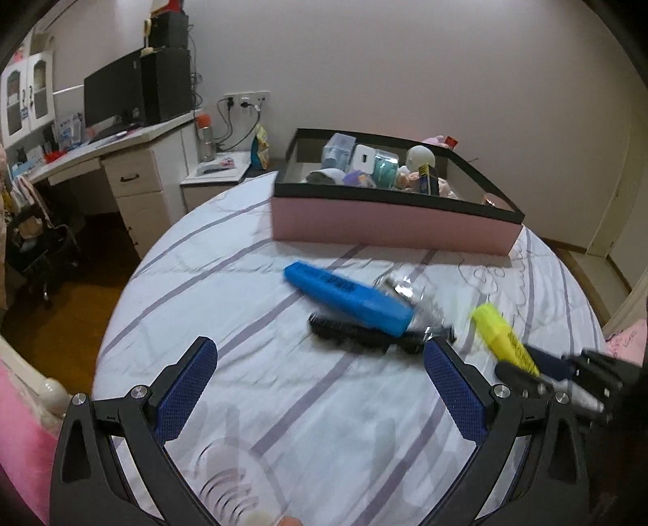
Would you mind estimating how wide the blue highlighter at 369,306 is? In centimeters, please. 2.2 centimeters
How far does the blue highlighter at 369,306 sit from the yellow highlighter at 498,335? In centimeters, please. 10.8 centimeters
